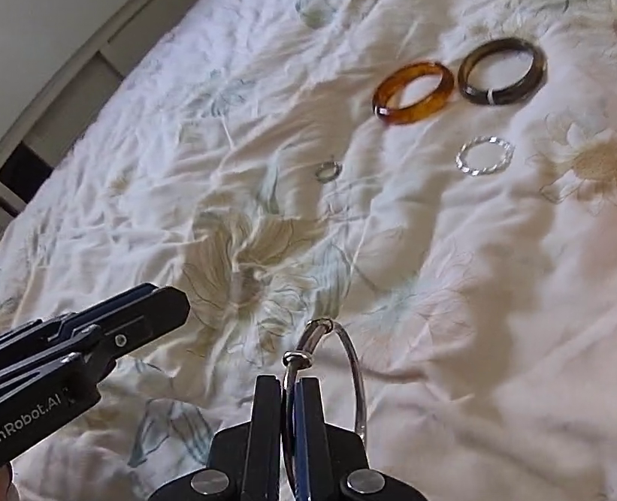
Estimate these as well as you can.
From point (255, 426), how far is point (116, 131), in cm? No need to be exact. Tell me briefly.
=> The distance from point (255, 426) to point (116, 131) is 79 cm.
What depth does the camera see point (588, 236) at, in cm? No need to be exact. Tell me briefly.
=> The depth of point (588, 236) is 22 cm.
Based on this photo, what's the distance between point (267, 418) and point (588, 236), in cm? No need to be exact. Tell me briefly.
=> The Euclidean distance from point (267, 418) to point (588, 236) measures 21 cm.
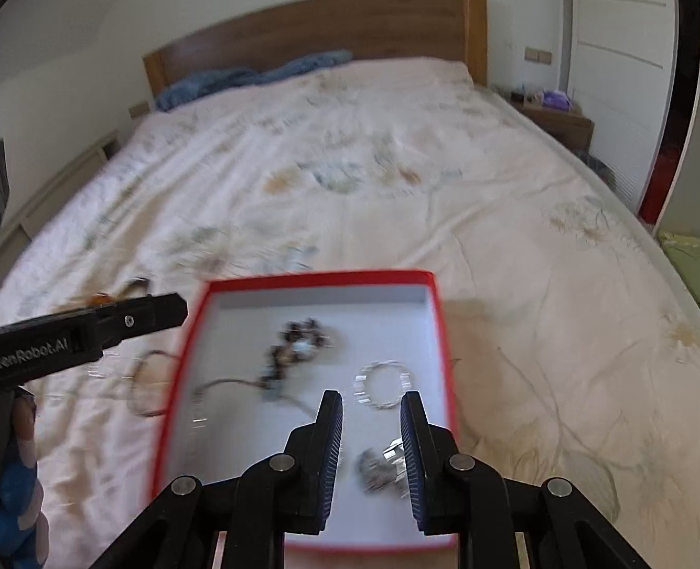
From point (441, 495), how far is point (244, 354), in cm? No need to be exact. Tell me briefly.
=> The distance from point (441, 495) to point (244, 354) is 24 cm.
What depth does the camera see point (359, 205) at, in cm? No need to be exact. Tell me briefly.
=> The depth of point (359, 205) is 41 cm.
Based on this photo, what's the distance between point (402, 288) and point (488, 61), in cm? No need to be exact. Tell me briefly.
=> The Euclidean distance from point (402, 288) to point (488, 61) measures 176 cm.
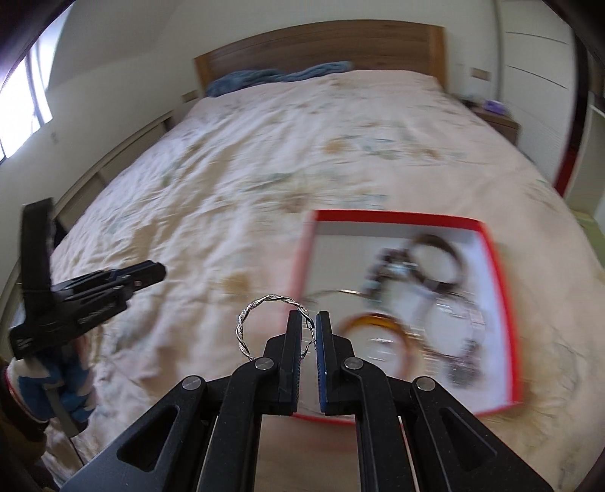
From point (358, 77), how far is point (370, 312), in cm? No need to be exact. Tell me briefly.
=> The distance from point (358, 77) to point (370, 312) is 125 cm.
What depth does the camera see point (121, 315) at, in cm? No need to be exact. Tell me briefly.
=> The depth of point (121, 315) is 26 cm.
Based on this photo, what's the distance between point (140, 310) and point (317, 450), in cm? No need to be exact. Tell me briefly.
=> The Euclidean distance from point (140, 310) to point (317, 450) measures 28 cm.
